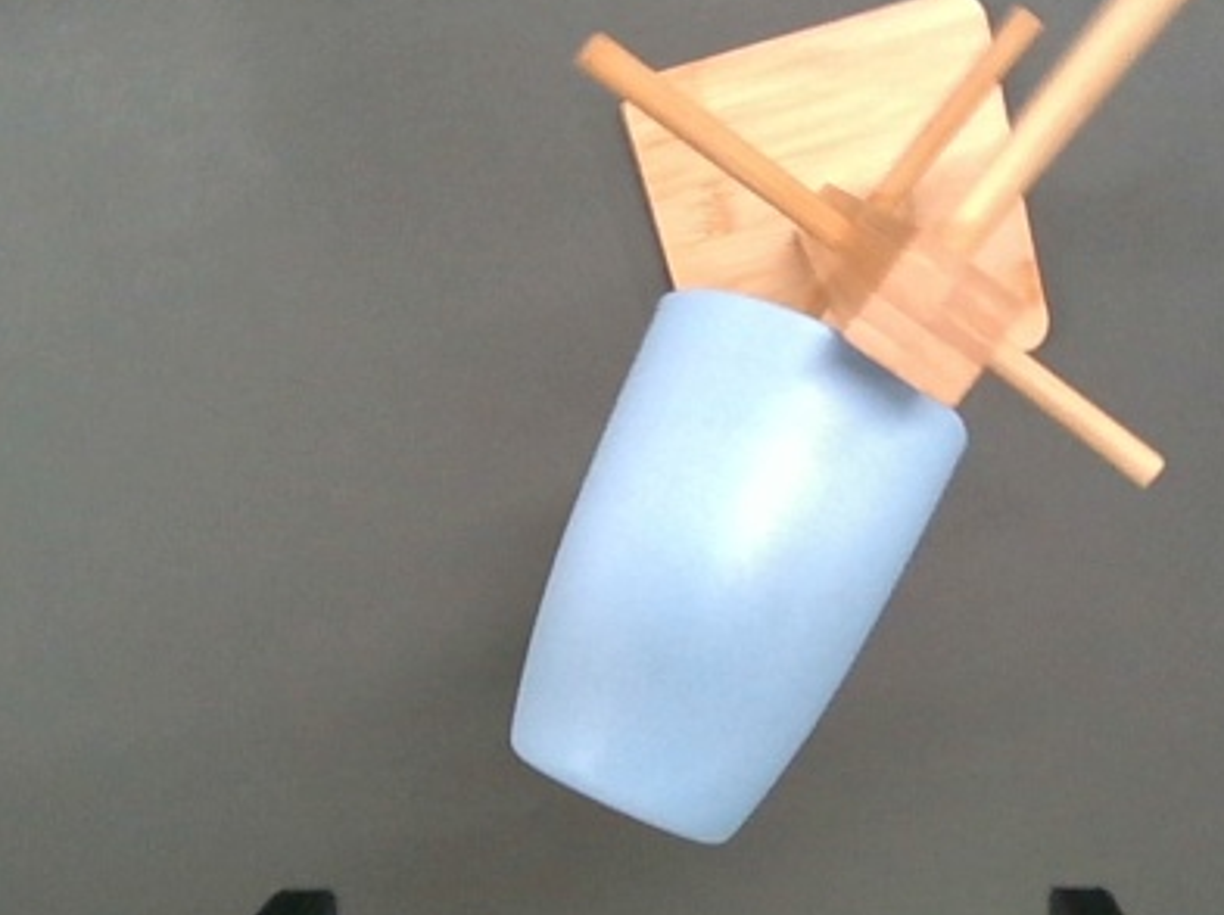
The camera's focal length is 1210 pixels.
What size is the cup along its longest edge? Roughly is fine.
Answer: 4 inches
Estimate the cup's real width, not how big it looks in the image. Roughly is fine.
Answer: 3 inches
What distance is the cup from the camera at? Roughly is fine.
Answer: 10 inches
